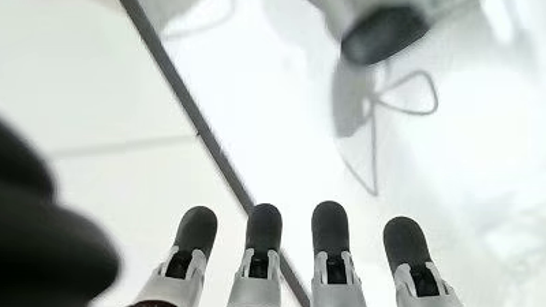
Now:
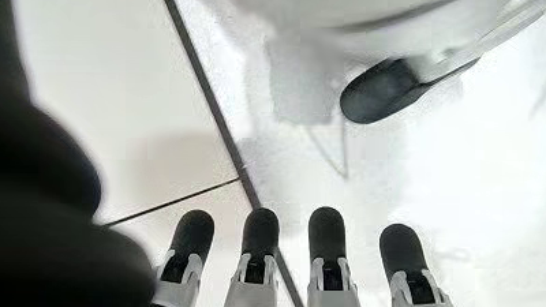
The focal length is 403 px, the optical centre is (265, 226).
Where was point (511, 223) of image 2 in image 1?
[482, 141]
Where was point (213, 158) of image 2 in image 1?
[172, 114]
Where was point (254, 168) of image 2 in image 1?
[224, 130]
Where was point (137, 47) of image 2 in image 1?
[80, 9]
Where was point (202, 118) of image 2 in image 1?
[159, 77]
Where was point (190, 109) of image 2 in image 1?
[144, 68]
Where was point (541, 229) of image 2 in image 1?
[514, 143]
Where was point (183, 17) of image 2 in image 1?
out of view
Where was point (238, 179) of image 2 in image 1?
[203, 136]
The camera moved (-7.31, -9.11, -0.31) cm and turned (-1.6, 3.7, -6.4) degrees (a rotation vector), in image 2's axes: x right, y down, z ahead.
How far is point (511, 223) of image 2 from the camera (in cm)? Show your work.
Match in image 1: (482, 141)
Lens distortion: small
With the camera's turn undone = (482, 141) rotated by (1.6, -3.7, 6.4) degrees = (459, 155)
Shift in y = 155 - 223 = -68 px
Pixels from centre = 155 - 226 = -71 px
Depth = (focal length · move down - pixels from centre · move ahead) / shift = (403 · (-9.11) - (-71) · (-0.31)) / (-68) = (-3671.33 - 22.01) / (-68) = -3693.34 / (-68) = 54.3 cm
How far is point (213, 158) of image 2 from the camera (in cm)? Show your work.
Match in image 1: (172, 114)
Lens distortion: small
With the camera's turn undone = (172, 114) rotated by (1.6, -3.7, 6.4) degrees = (157, 88)
Shift in y = 88 - 158 = -70 px
Pixels from centre = 88 - 226 = -138 px
Depth = (focal length · move down - pixels from centre · move ahead) / shift = (403 · (-9.11) - (-138) · (-0.31)) / (-70) = (-3671.33 - 42.78) / (-70) = -3714.11 / (-70) = 53.1 cm
